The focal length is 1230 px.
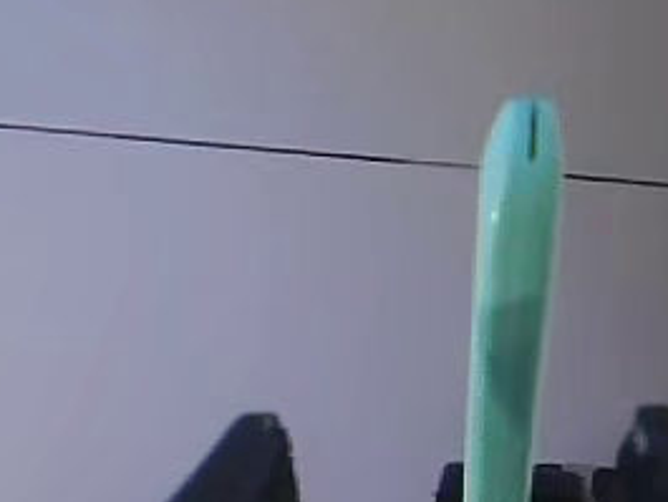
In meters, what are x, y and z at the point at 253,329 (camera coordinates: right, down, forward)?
(-0.091, 0.089, 1.441)

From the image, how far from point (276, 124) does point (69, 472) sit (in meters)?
0.45

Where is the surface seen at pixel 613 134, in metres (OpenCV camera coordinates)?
(0.332, -0.138, 1.443)

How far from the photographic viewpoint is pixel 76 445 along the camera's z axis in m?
1.44

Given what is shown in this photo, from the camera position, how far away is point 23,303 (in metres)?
1.44

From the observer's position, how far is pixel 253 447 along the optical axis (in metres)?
0.11

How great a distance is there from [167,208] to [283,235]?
134mm

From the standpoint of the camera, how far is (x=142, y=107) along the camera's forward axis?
1431mm

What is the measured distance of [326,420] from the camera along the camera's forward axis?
1446mm

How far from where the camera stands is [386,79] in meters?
1.43

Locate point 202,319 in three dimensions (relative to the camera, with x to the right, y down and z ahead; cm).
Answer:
(-14.8, 7.7, 143.9)

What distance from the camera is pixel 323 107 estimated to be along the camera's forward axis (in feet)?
4.70

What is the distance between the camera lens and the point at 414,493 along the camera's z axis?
1453 millimetres

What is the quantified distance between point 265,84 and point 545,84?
32.8 cm

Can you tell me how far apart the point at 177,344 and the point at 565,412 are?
45.8 cm

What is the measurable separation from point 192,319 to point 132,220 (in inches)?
5.16

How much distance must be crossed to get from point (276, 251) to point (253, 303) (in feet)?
0.22

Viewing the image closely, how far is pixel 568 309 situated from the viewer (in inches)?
57.05
